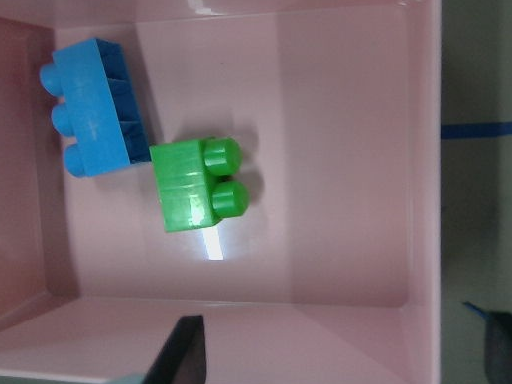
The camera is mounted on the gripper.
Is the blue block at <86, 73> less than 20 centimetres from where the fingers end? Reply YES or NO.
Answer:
NO
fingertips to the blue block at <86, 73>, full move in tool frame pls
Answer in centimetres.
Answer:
left: 17.2, then up: 9.8, then forward: 18.3
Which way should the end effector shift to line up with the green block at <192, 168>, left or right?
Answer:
left
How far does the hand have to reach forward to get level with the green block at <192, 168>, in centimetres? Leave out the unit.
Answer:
16.6
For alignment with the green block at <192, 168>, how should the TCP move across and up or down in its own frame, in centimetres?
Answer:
left: 9.3, then up: 3.2
